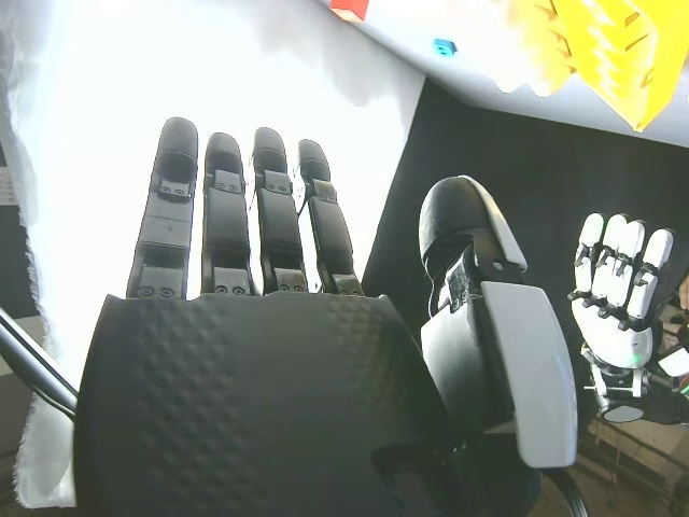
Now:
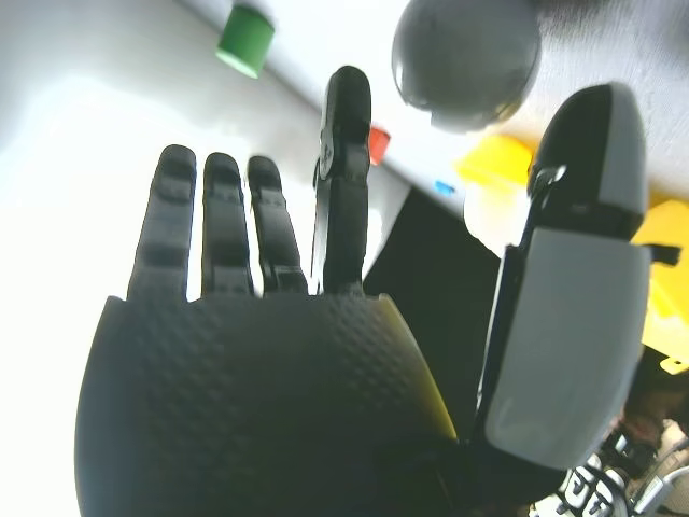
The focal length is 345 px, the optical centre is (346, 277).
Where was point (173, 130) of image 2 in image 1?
[167, 32]
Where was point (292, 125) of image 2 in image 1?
[273, 19]
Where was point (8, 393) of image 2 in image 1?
[84, 287]
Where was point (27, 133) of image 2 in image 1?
[50, 46]
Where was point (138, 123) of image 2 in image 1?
[136, 28]
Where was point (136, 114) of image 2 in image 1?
[132, 20]
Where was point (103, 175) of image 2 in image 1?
[118, 79]
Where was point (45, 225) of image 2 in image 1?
[82, 129]
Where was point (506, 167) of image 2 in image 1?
out of view
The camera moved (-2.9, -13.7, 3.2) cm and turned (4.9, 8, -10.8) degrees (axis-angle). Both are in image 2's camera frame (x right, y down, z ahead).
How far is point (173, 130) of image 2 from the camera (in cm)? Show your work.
Same point in image 1: (167, 32)
Lens distortion: too large to triangulate
Estimated depth: about 33.2 cm
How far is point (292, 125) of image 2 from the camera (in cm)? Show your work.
Same point in image 1: (273, 19)
Lens distortion: too large to triangulate
Estimated depth: about 43.3 cm
